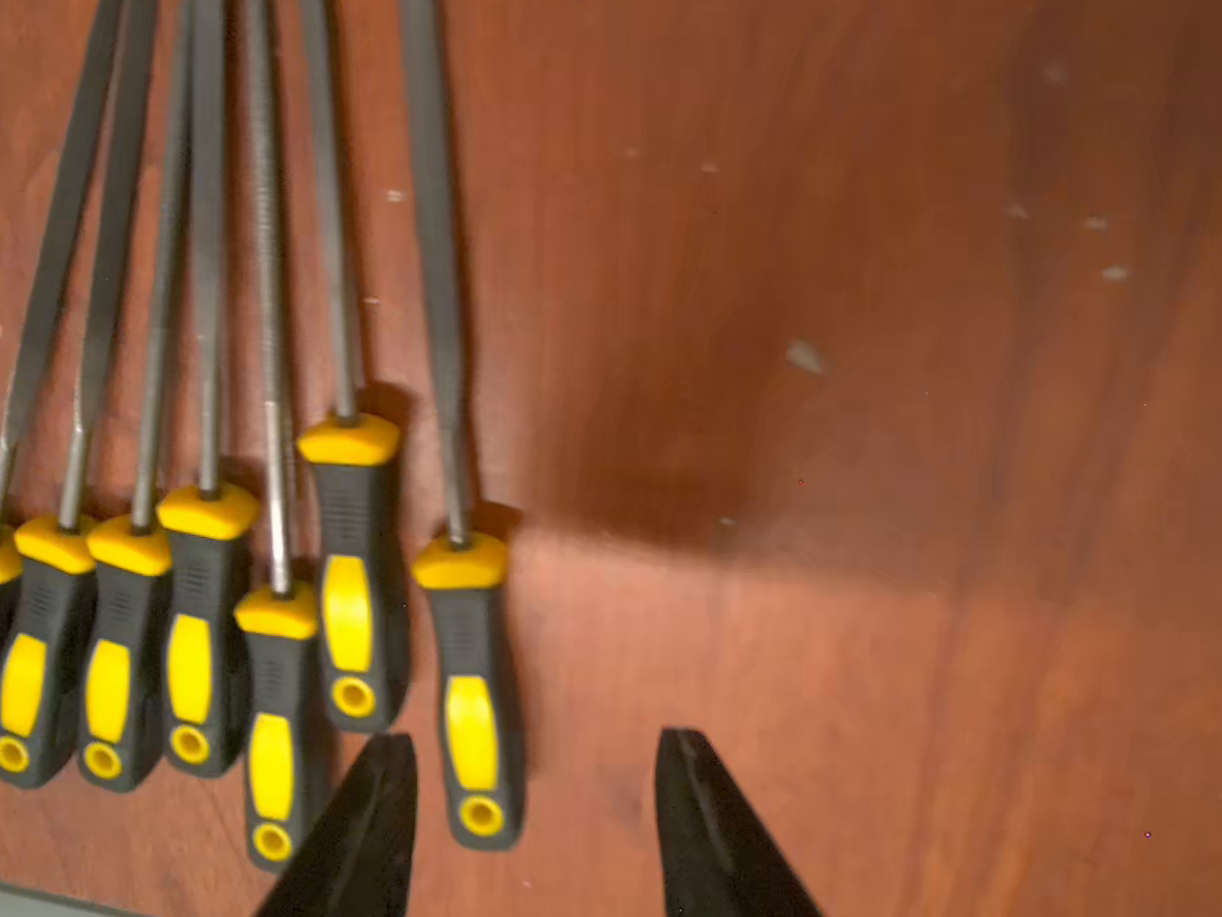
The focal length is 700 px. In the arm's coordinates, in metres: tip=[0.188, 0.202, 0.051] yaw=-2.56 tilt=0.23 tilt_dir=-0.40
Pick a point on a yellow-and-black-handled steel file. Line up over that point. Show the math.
Yellow-and-black-handled steel file: at (470, 684)
Going straight down, the gripper lands at: (580, 595)
Gap right in the picture ≈ -0.020 m
Gap up in the picture ≈ -0.012 m
Picture right, in the arm's axes = (cos(yaw), sin(yaw)) = (cos(-2.56), sin(-2.56)) = (-0.836, -0.549)
Picture up, in the arm's axes = (-sin(yaw), cos(yaw)) = (0.549, -0.836)
Move = gap right × picture right + gap up × picture up = -0.020 × (-0.836, -0.549) + (-0.012) × (0.549, -0.836) = (0.010, 0.021) m
New position = tip + move = (0.188, 0.202) + (0.010, 0.021) = (0.198, 0.223) m
Distance to move = √(0.010² + 0.021²) = 0.023 m
Lined up to begin with (within 0.02 m)? 0.023 ≥ 0.02, so no
